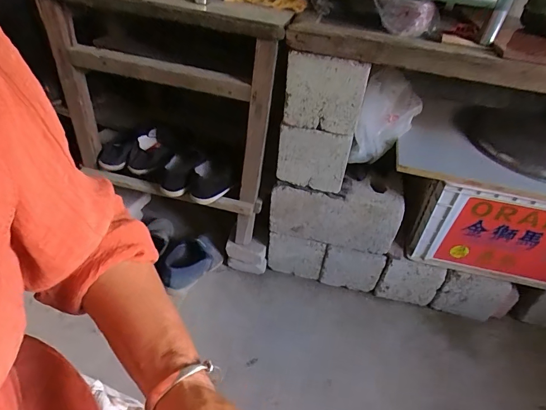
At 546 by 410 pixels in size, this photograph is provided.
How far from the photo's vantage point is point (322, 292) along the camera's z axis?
3.604 ft

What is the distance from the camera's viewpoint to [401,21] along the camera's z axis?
0.772m

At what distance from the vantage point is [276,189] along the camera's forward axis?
0.949 meters

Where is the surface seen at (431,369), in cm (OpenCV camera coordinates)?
(39.9, 41.3, 94.3)

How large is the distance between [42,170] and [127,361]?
14.7 cm

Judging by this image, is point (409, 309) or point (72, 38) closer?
point (72, 38)

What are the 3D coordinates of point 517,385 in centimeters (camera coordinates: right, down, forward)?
(61.8, 45.6, 94.8)

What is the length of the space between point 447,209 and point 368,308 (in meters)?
0.370

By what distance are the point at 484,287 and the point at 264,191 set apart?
2.136 feet

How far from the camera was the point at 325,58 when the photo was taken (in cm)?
73.7

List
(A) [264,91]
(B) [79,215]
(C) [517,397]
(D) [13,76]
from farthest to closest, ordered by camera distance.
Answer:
(C) [517,397] → (A) [264,91] → (B) [79,215] → (D) [13,76]

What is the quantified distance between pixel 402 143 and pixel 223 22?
0.523 m

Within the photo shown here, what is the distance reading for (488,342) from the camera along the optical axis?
103.4cm

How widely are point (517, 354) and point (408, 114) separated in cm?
73.0

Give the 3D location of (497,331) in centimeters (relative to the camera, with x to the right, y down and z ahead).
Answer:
(64.7, 36.4, 108.0)

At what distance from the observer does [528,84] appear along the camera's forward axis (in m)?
0.695

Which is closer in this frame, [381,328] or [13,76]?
[13,76]

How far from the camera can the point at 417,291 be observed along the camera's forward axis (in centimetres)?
106.5

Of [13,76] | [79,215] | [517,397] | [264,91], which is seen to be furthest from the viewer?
[517,397]

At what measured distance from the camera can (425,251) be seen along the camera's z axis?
989 millimetres

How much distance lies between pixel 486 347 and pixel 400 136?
0.618 m

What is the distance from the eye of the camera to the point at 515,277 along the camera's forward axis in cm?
100.7

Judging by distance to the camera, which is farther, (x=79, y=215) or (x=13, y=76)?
(x=79, y=215)
